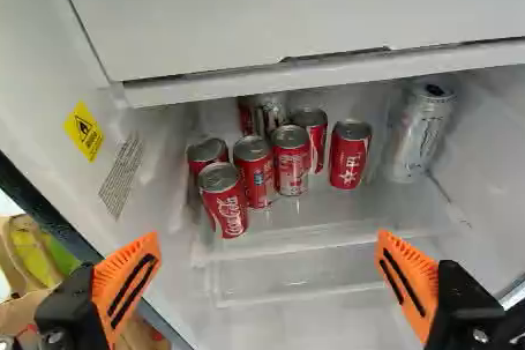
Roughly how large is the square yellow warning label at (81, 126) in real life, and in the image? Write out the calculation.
True size: about 2.9 cm
Edges: (71, 113), (98, 148)
Size in pixels = sqrt((98 - 71)^2 + (148 - 113)^2) = 44 px
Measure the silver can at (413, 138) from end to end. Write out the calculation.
True size: about 15.4 cm
Edges: (394, 180), (438, 84)
Size in pixels = sqrt((438 - 394)^2 + (180 - 84)^2) = 106 px
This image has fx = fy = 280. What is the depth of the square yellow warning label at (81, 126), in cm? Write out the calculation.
Depth = focal length * true size / size in pixels = 280 * 2.9 / 44 = 18.5 cm
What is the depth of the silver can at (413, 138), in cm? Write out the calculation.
Depth = focal length * true size / size in pixels = 280 * 15.4 / 106 = 40.7 cm
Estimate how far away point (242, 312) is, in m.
0.657
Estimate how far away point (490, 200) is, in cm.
34.5
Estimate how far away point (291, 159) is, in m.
0.394
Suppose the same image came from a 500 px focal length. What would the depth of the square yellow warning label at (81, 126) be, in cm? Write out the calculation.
Depth = focal length * true size / size in pixels = 500 * 2.9 / 44 = 33.0 cm
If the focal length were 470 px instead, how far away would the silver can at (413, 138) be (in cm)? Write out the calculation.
Depth = focal length * true size / size in pixels = 470 * 15.4 / 106 = 68.3 cm
